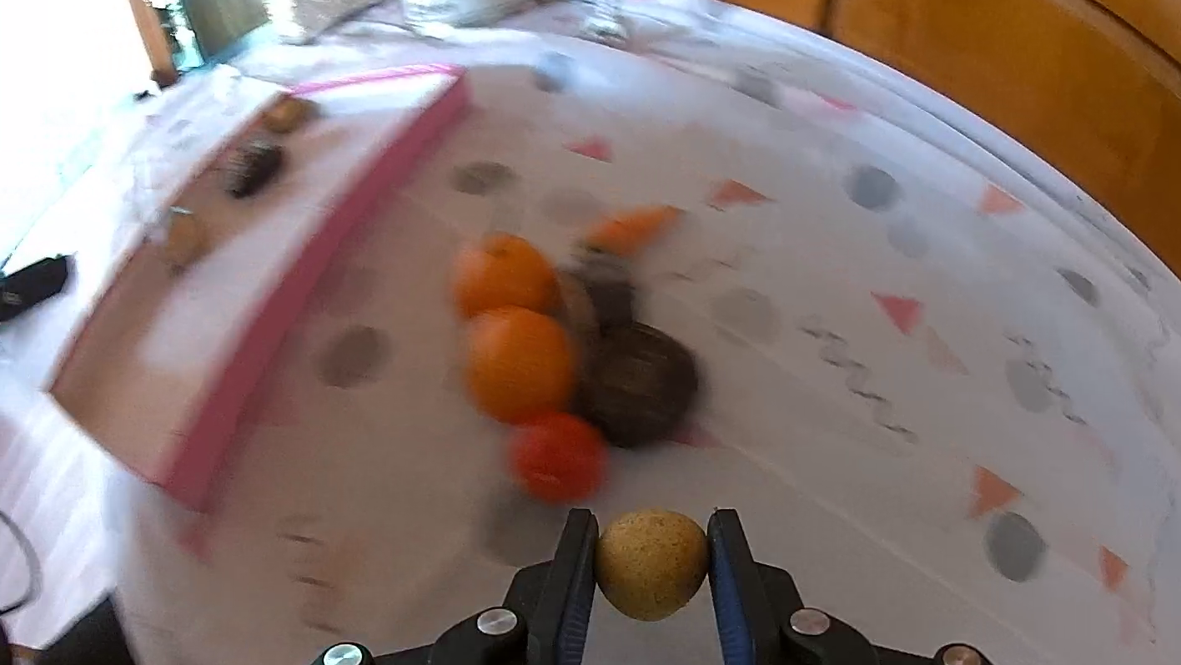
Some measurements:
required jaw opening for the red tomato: 31 mm
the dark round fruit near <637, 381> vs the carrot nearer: The dark round fruit
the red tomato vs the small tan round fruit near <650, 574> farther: The red tomato
